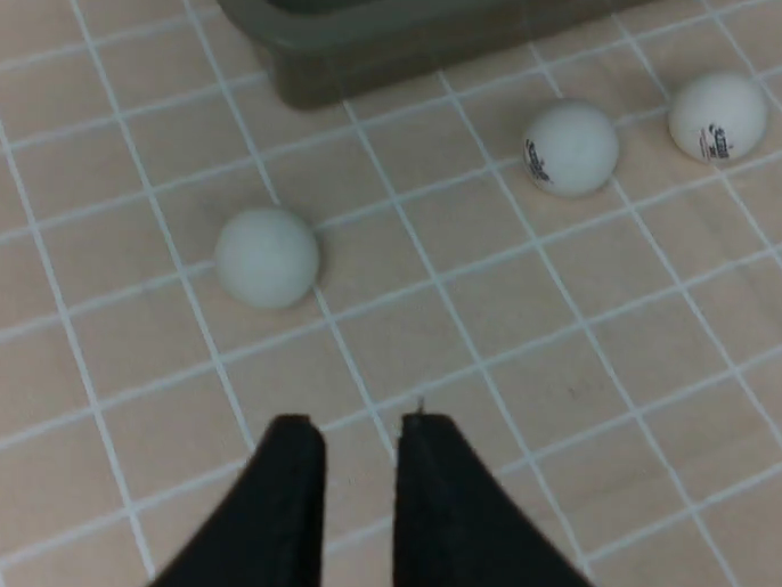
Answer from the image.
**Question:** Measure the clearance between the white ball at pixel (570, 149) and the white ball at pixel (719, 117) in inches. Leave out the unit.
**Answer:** 1.5

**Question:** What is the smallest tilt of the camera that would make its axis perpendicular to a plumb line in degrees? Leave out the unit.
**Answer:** 64

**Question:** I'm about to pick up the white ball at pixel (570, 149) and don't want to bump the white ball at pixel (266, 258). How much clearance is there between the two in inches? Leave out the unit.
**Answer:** 3.9

